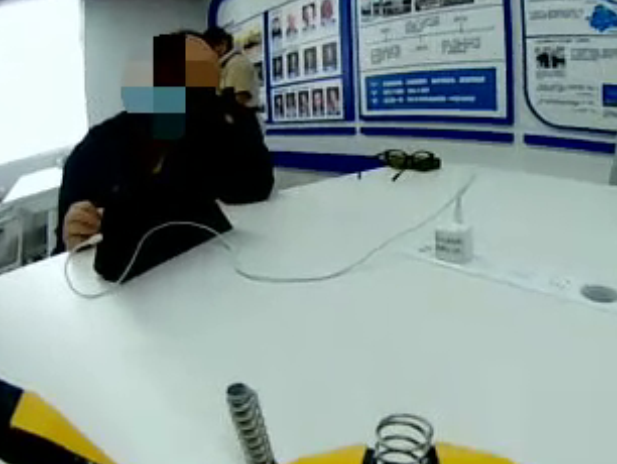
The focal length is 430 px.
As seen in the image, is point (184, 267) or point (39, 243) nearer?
point (184, 267)

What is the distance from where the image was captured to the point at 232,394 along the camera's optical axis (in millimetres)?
184

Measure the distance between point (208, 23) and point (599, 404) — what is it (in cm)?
535.7

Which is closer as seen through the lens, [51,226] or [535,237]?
[535,237]

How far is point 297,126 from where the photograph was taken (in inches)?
144.30

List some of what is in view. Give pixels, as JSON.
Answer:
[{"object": "person", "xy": [162, 182]}]

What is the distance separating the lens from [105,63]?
4067 mm

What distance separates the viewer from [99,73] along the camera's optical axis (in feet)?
13.309

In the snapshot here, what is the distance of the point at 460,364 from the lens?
0.271m

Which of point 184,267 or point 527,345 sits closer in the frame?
point 527,345

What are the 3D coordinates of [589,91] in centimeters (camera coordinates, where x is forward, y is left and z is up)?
(165.0, -132.9, 71.4)

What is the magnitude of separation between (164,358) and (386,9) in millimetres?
2800

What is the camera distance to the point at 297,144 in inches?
146.92

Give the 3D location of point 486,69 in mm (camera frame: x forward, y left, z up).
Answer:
(2095, -957, 928)

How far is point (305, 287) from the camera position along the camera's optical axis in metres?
0.434

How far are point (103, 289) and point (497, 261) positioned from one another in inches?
18.61

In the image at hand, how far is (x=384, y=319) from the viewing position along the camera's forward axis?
1.146 feet

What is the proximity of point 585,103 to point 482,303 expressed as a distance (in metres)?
1.921
